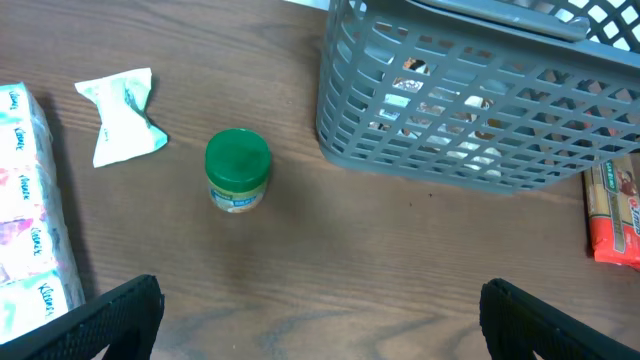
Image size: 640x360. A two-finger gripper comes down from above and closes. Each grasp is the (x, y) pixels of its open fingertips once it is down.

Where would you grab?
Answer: [[92, 121], [151, 112]]

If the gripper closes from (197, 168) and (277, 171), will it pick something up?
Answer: Yes

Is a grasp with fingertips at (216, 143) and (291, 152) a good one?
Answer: No

